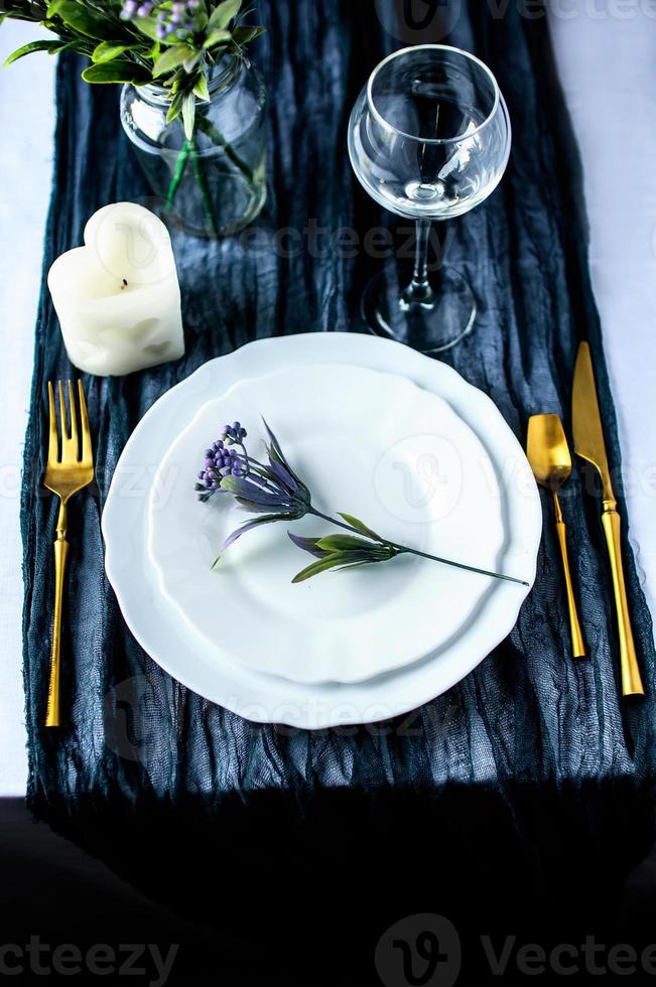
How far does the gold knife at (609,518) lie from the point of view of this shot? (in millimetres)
~848 mm
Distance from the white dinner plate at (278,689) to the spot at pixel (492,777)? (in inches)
~5.2 in
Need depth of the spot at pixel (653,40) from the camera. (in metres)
~1.016 m
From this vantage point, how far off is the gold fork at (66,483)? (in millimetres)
~856 mm
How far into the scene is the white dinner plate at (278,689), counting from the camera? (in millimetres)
~770 mm
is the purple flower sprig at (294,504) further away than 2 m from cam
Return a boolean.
false
